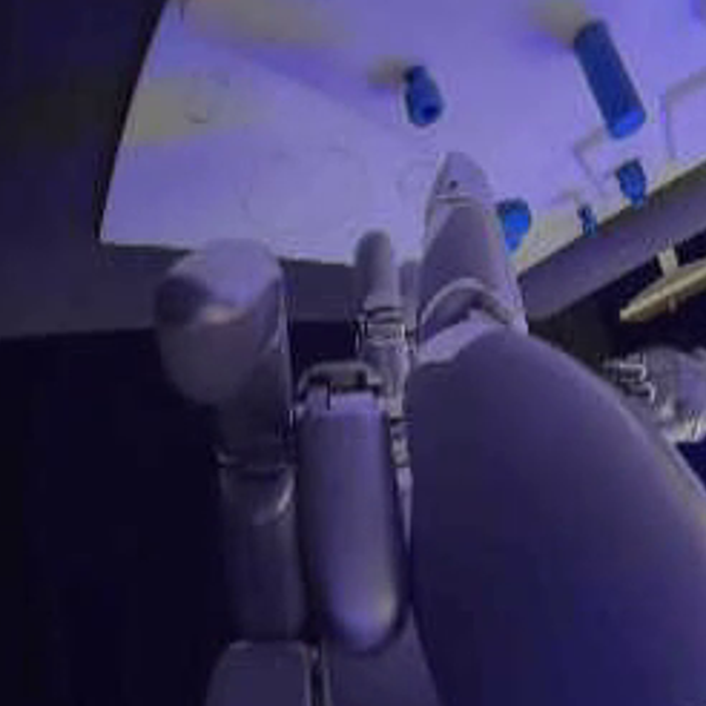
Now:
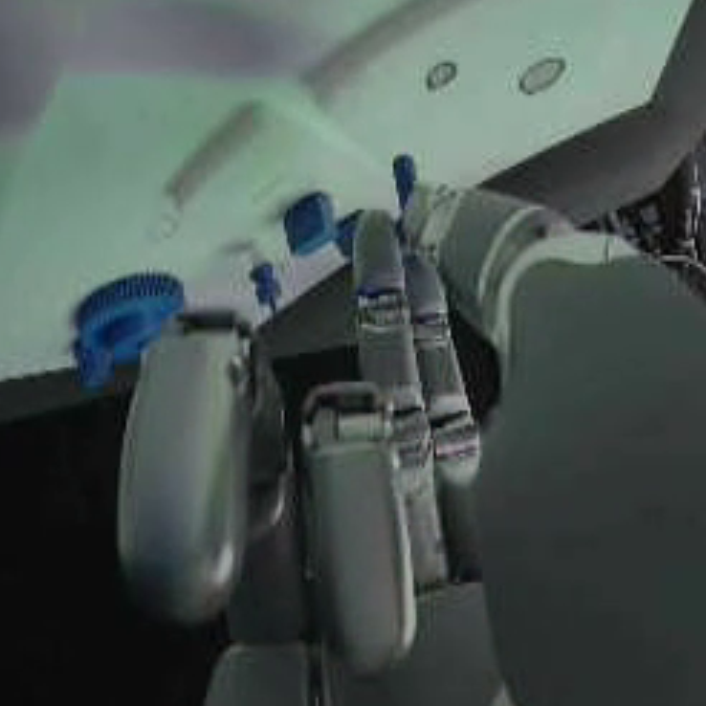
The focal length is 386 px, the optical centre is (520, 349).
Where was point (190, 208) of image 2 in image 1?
[581, 155]
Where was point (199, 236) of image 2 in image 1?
[566, 177]
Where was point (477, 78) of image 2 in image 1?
out of view
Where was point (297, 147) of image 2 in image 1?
[647, 129]
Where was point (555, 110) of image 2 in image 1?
out of view
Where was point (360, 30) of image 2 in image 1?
[703, 73]
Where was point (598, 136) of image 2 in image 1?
out of view
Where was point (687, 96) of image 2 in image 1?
out of view
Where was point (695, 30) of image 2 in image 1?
out of view
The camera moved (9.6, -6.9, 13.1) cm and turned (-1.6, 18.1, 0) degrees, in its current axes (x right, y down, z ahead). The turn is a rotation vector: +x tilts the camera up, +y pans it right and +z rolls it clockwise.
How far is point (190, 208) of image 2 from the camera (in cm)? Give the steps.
Same point in image 1: (581, 155)
Lens distortion: too large to triangulate
Estimated depth ~ 11.9 cm
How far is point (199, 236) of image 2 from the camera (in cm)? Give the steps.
Same point in image 1: (566, 177)
Lens distortion: too large to triangulate
Estimated depth ~ 13.9 cm
